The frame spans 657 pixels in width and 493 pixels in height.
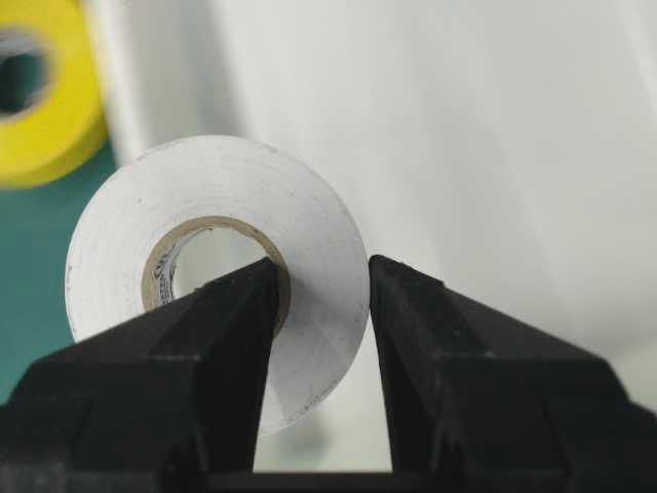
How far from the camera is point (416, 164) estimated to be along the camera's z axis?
25.8cm

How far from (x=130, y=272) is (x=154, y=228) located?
0.012 m

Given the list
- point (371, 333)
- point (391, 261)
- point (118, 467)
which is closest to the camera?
point (118, 467)

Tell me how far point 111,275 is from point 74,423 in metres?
0.075

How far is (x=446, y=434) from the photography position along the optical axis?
86 mm

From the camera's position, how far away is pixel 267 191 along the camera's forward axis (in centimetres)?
14.6

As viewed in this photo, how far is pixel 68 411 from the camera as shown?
0.260ft

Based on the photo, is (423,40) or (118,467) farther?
(423,40)

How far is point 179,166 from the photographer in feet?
0.473

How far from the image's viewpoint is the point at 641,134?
26.2cm

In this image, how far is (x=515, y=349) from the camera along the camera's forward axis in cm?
9.1

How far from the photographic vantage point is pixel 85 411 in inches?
3.12

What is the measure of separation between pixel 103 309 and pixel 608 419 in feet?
0.370

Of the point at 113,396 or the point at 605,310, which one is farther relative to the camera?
the point at 605,310

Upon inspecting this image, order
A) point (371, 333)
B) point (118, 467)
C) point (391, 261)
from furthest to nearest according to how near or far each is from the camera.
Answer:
point (371, 333) > point (391, 261) > point (118, 467)

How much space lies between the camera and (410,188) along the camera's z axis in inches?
10.12

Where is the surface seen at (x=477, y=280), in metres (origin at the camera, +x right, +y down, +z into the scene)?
(0.058, 0.009, 0.254)

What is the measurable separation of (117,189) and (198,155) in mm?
20

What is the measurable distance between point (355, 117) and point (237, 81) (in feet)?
0.158

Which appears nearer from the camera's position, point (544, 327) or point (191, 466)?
point (191, 466)

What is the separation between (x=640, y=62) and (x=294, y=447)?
201 millimetres

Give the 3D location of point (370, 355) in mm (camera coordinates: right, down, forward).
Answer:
(17, 37, 250)

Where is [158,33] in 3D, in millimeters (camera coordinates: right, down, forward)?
(-63, -84, 251)
